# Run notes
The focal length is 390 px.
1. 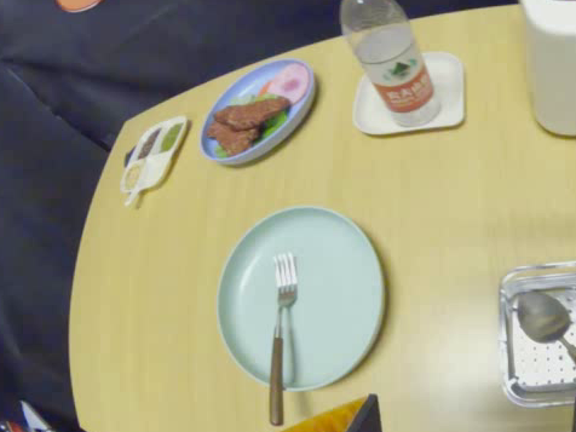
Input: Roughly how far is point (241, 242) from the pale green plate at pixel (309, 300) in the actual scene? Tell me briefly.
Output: Around 0.114 metres.
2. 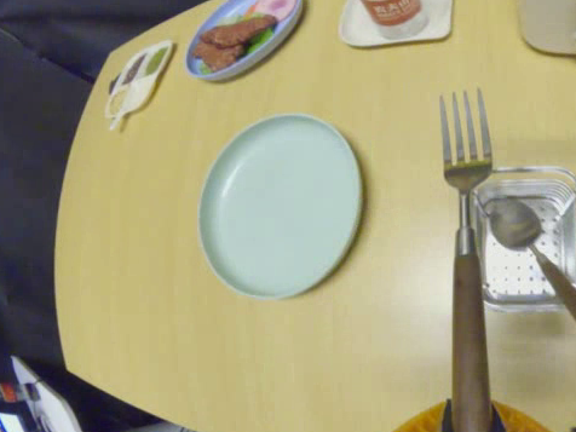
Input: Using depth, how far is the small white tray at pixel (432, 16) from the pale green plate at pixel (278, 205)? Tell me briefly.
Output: Roughly 0.294 metres in a straight line.
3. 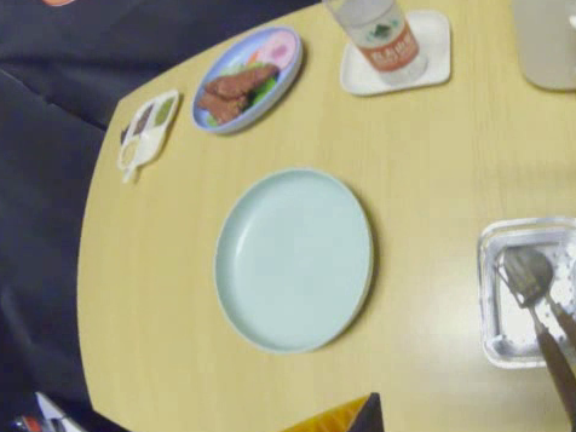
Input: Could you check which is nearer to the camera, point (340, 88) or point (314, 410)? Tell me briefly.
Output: Point (314, 410), I think.
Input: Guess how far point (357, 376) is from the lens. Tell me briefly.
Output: Around 0.336 metres.
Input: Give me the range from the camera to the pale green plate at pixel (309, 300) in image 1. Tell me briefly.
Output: That's 0.390 metres.
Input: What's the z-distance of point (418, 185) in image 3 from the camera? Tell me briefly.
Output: Close to 0.355 metres.
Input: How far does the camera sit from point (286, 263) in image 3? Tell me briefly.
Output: Approximately 0.419 metres.
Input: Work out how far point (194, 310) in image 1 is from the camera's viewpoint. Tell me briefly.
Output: 0.491 metres or so.
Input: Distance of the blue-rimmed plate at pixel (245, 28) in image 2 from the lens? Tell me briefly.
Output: 0.507 metres or so.
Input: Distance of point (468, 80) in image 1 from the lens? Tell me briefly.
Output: About 0.403 metres from the camera.
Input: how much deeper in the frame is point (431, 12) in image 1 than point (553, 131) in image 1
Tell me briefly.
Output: Approximately 0.281 metres.
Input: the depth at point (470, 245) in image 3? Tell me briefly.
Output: I'd estimate 0.307 metres.
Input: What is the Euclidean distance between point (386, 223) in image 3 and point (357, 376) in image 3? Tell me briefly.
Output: ~0.171 metres
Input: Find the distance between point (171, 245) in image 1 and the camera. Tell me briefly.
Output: The depth is 0.575 metres.
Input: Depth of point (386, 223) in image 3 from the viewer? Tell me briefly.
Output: I'd say 0.364 metres.
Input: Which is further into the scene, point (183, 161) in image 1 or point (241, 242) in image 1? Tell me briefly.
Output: Point (183, 161) in image 1 is the more distant one.
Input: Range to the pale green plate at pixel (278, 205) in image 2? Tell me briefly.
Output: Its depth is about 0.415 metres.
